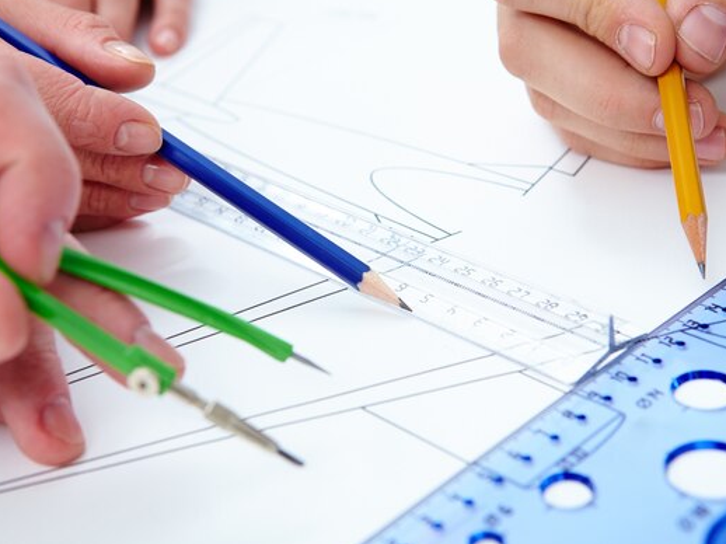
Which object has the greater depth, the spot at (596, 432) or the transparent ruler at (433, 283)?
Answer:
transparent ruler at (433, 283)
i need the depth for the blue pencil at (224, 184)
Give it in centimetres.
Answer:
46.6
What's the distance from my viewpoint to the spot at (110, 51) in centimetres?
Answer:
50.0
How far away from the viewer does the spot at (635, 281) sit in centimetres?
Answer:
45.5
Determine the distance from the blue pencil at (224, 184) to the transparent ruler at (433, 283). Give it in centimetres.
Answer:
6.9
